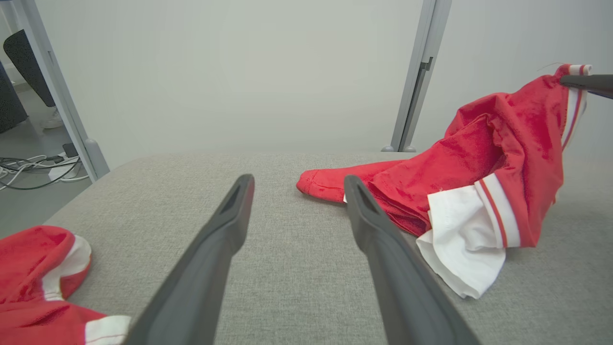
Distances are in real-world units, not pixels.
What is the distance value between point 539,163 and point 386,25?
0.496 m

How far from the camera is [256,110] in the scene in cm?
68.4

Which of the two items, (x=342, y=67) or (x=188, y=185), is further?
(x=342, y=67)

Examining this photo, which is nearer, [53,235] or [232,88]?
[53,235]

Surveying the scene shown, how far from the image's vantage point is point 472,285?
187 millimetres

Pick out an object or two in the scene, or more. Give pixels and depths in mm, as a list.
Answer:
- red garment (479,163): 260 mm

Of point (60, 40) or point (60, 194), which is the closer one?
point (60, 40)

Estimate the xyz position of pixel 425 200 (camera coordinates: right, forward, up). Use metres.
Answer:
(0.133, 0.257, -0.036)

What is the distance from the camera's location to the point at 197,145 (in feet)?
2.439

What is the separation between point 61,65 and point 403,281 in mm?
954

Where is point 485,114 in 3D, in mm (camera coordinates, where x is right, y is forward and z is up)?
(207, 262, 60)

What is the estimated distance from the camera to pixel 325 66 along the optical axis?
2.029ft

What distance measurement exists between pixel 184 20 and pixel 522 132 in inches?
27.42

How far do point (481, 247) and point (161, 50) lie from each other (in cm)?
76.3

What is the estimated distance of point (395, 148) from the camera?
73.8 cm

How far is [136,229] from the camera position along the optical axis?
0.844ft

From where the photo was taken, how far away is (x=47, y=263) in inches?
6.57

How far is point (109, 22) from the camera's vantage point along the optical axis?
0.566 meters
